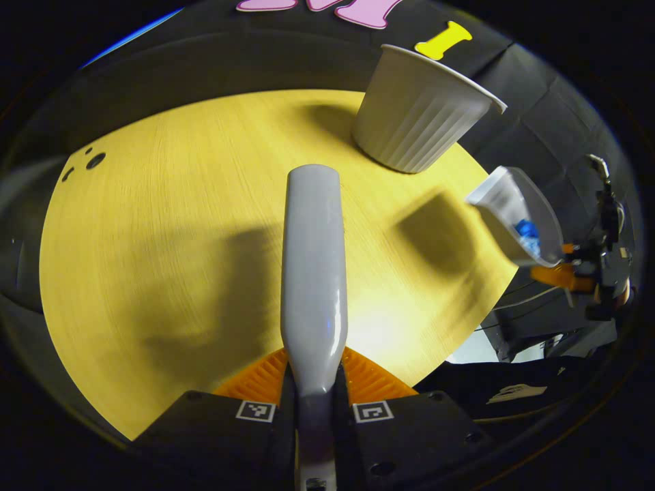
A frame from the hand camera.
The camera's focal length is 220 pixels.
Input: how far away is the small broom near x=313, y=266 from the camera in this shot
(Unit: meters) No need to be exact.
Output: 0.10
Input: Say the depth of pixel x=405, y=389. (Unit: meters) No need to be exact.
Output: 0.08
Input: How much distance lies between pixel x=273, y=258 and the small broom near x=313, y=266, point to point? (Unit: meters) No need to be exact.
Output: 0.13
Input: Verify: pixel x=129, y=215 has smaller depth from the camera than pixel x=302, y=387. (Y/N)
Output: N
